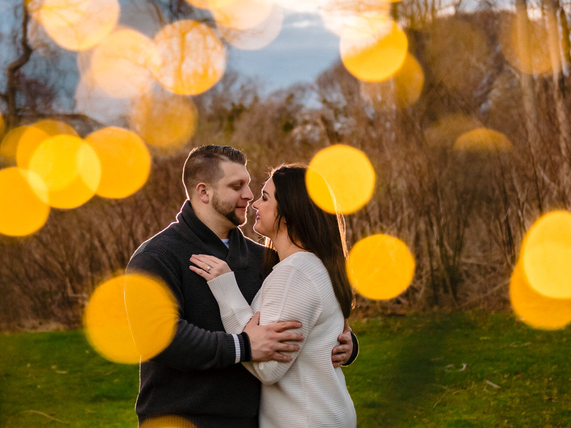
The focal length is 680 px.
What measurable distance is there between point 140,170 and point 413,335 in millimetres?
6825

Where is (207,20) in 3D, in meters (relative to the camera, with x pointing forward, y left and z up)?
(25.54, 2.93, 7.29)

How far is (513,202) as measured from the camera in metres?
8.97

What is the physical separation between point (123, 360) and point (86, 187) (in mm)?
6934

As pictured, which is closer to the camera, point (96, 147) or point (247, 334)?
point (247, 334)

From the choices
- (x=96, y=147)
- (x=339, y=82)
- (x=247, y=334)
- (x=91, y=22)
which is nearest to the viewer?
(x=247, y=334)

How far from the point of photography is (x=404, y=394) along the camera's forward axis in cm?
639

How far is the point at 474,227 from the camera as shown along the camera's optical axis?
9681 mm

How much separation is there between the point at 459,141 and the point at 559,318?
276 centimetres

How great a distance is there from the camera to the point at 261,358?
2.37 m

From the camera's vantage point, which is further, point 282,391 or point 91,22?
point 91,22

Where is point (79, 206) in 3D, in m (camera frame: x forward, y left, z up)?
(12.25, 3.75, 0.14)

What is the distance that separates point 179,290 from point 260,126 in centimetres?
1977

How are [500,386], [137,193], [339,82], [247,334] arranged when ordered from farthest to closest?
[339,82] → [137,193] → [500,386] → [247,334]

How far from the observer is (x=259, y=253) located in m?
3.02

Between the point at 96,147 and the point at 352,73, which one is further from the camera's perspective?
the point at 352,73

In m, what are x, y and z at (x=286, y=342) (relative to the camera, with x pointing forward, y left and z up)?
(2.38, 0.00, -0.44)

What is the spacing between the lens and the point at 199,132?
2367cm

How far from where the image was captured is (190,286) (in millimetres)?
2675

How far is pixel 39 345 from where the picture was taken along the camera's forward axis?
907cm

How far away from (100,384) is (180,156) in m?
6.47

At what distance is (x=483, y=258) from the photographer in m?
9.65

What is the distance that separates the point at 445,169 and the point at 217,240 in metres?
7.20
